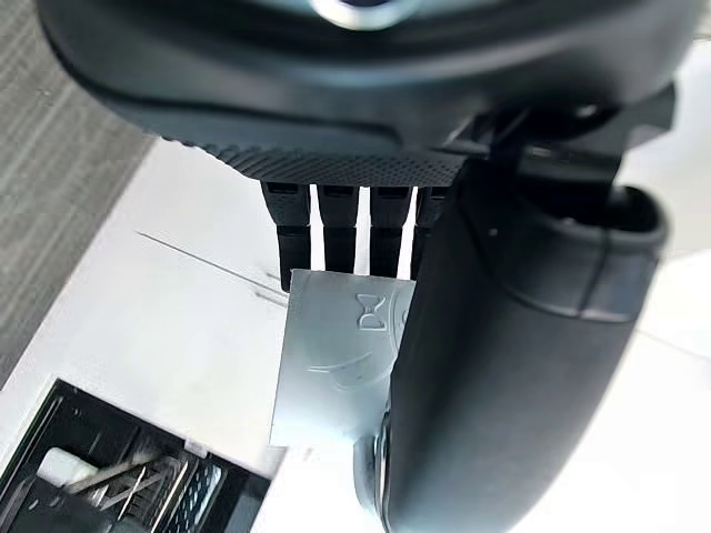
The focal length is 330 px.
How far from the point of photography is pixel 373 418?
0.113 meters

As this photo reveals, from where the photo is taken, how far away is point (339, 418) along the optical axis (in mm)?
114

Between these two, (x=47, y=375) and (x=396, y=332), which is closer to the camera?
(x=396, y=332)

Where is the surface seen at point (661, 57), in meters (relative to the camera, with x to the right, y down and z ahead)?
(0.037, -0.029, 0.041)

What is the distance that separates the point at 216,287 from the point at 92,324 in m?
0.333

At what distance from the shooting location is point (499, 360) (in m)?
0.050

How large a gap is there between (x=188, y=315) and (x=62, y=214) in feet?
1.300

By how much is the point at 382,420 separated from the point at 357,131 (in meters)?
0.092

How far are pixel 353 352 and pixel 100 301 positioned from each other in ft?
3.445

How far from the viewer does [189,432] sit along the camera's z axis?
2.728 ft

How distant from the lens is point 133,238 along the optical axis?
92.0cm

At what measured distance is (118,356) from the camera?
0.863 metres

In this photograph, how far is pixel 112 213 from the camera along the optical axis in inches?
36.70

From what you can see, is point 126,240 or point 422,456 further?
point 126,240

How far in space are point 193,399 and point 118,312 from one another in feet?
1.024

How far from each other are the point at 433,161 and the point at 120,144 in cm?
114.5

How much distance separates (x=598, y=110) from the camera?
4.7 centimetres

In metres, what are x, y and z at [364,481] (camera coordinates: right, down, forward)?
(-0.002, 0.058, 0.097)

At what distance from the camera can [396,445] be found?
7.3 centimetres

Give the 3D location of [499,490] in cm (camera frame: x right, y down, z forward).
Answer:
(2.4, 3.8, 6.1)

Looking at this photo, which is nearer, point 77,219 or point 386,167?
point 386,167

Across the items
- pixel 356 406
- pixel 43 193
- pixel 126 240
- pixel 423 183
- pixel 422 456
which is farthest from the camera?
pixel 126 240

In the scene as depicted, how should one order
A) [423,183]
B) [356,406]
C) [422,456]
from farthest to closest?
[356,406], [423,183], [422,456]
